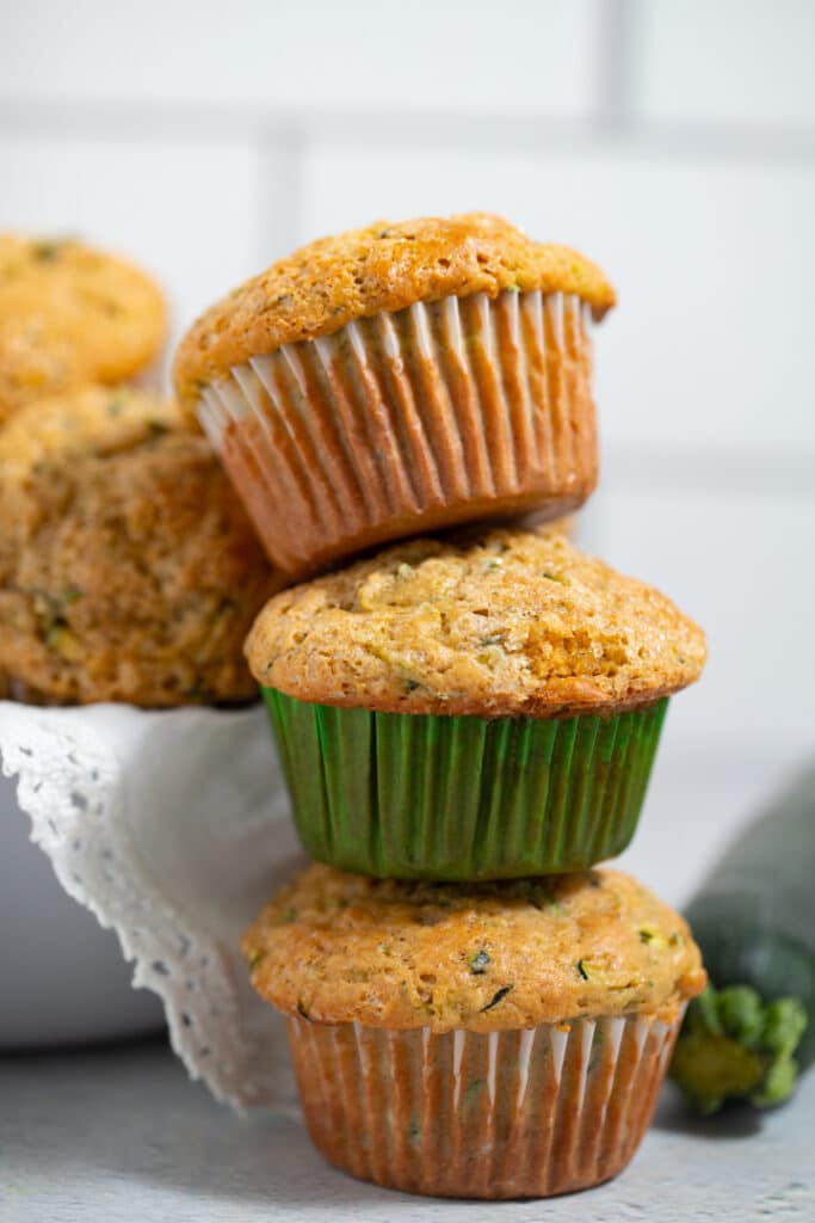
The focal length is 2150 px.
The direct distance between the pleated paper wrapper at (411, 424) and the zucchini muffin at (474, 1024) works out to 10.1 cm.
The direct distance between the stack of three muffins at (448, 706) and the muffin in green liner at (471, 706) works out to 0.4 cm.
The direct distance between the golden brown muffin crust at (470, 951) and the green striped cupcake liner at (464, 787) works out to 2.6 cm.
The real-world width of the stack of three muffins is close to 7.1 cm.
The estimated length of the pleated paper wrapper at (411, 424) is 6.5 cm.
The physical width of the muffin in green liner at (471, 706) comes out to 7.0 cm.
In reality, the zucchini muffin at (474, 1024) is 7.0 cm wide.
